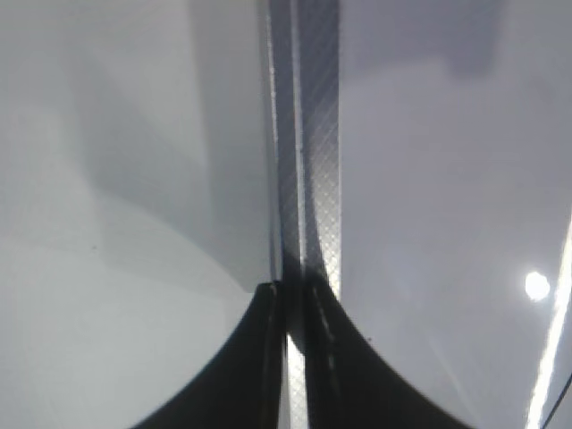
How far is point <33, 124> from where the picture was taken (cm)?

Approx. 11.0 centimeters.

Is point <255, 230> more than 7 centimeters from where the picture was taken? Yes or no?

Yes.

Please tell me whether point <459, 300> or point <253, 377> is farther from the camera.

Point <459, 300>.

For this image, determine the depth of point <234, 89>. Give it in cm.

Approx. 11.2 centimeters.

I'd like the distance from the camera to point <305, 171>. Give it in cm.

Approx. 11.7 centimeters.

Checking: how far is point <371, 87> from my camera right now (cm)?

Approx. 11.5 centimeters.

